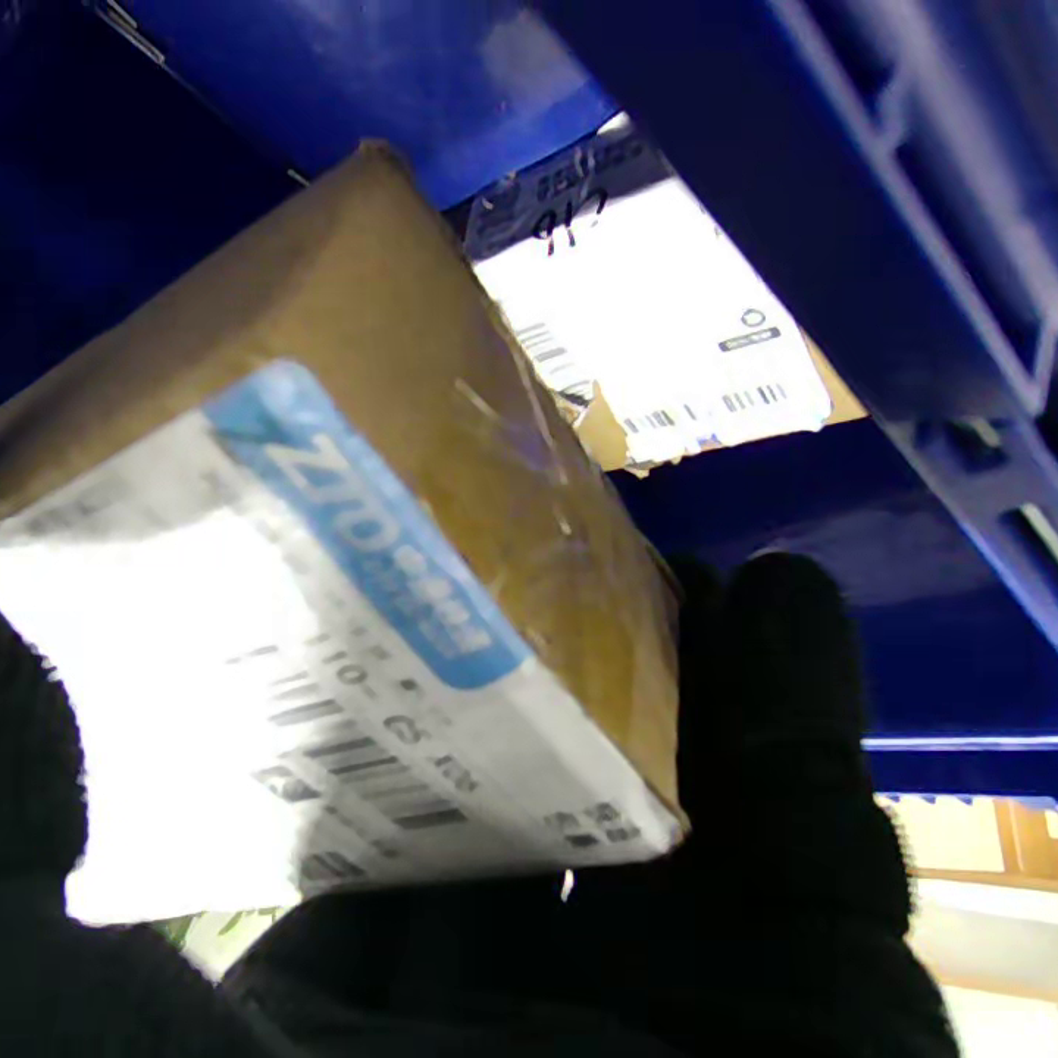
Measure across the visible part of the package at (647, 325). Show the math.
True size ~ 11.0 cm
Edges: (527, 169), (737, 443)
Apparent size = sqrt((737 - 527)**2 + (443 - 169)**2) = 345 px
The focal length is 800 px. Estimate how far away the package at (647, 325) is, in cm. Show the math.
Depth = focal length * true size / apparent size = 800 * 11.0 / 345 = 25.5 cm
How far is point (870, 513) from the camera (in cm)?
25.6
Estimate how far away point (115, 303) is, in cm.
20.5
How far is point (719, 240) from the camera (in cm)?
19.8
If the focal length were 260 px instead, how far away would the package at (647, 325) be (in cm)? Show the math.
Depth = focal length * true size / apparent size = 260 * 11.0 / 345 = 8.3 cm
